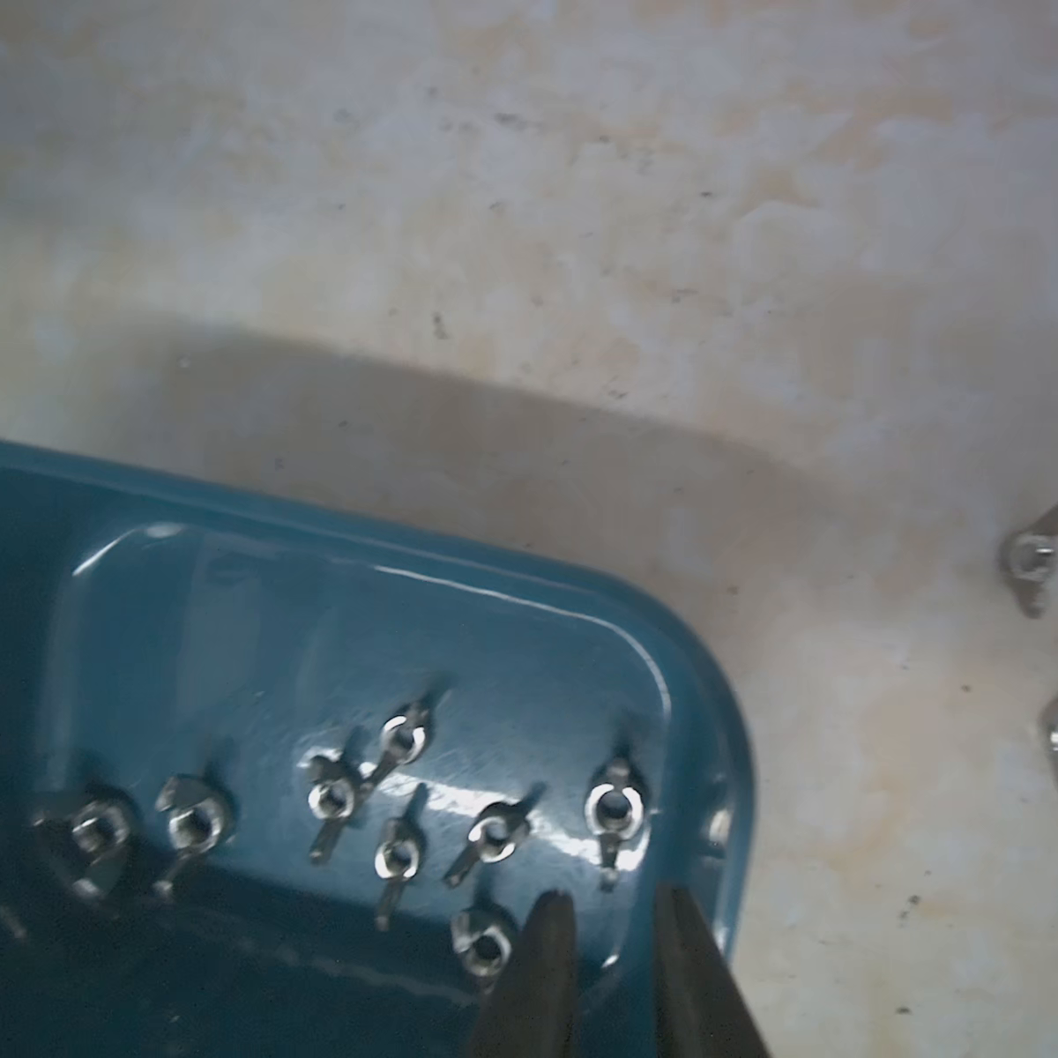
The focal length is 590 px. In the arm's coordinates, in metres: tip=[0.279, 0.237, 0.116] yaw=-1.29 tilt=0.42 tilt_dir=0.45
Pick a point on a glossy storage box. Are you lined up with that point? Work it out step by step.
Glossy storage box: at (55, 622)
Spot straight below the gripper: (658, 703)
Gap right in the image ≈ -0.204 m
Gap up in the image ≈ 0.021 m
Image right, in the arm's axes = (cos(yaw), sin(yaw)) = (cos(-1.29), sin(-1.29)) = (0.277, -0.961)
Image up, in the arm's axes = (-sin(yaw), cos(yaw)) = (0.961, 0.277)
Move = gap right × image right + gap up × image up = -0.204 × (0.277, -0.961) + 0.021 × (0.961, 0.277) = (-0.036, 0.202) m
Goal = tip + move = (0.279, 0.237) + (-0.036, 0.202) = (0.243, 0.439) m
Length of the move = √((-0.036)² + 0.202²) = 0.205 m
Lined up (within 0.02 m)? 0.205 ≥ 0.02, so no
